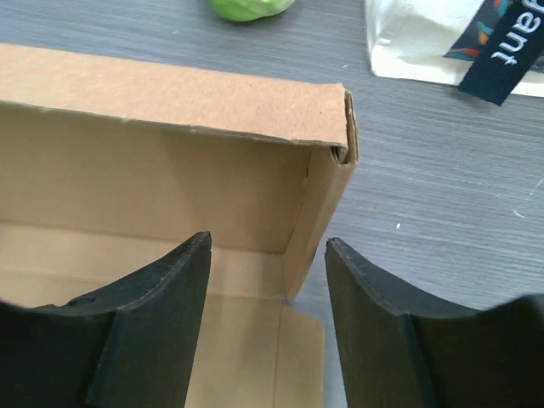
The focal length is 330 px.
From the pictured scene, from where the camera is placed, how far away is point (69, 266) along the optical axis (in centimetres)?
20.5

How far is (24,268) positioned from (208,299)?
0.378 feet

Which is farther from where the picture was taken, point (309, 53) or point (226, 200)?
point (309, 53)

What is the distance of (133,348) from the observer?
0.226 ft

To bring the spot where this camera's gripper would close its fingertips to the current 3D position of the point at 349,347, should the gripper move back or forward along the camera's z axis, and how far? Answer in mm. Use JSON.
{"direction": "back", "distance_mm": 46}

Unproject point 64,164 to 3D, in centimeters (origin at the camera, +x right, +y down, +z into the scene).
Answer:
(-9.7, -1.8, 15.2)

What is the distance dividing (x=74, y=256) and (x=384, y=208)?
0.686 ft

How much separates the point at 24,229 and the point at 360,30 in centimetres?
32.2

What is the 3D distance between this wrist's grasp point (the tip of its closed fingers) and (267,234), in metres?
0.041

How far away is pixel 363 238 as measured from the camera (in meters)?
0.227

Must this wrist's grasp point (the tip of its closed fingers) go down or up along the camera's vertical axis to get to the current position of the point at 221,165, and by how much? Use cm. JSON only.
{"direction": "up", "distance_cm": 3.5}

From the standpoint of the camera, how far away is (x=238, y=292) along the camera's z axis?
0.676ft

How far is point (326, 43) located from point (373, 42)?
0.042 metres

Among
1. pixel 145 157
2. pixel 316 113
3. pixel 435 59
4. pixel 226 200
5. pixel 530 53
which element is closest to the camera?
pixel 316 113

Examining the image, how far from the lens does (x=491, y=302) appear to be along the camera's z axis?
0.706 ft

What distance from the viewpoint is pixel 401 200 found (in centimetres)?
24.2

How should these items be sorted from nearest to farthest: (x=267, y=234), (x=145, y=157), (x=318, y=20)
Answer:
(x=145, y=157)
(x=267, y=234)
(x=318, y=20)

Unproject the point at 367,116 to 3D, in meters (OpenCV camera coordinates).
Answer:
(0.077, -0.071, 0.272)

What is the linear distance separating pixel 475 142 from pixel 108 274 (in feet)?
0.954

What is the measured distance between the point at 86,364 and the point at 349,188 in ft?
0.687

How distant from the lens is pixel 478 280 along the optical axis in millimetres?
221

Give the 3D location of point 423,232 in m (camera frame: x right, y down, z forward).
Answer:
(0.106, 0.020, 0.233)

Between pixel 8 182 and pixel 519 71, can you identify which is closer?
pixel 8 182

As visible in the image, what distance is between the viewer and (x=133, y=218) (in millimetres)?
192

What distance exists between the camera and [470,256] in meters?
0.228

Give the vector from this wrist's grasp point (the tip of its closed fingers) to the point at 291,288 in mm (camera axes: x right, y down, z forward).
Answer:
(13, 31, 42)

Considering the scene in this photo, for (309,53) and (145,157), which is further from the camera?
(309,53)
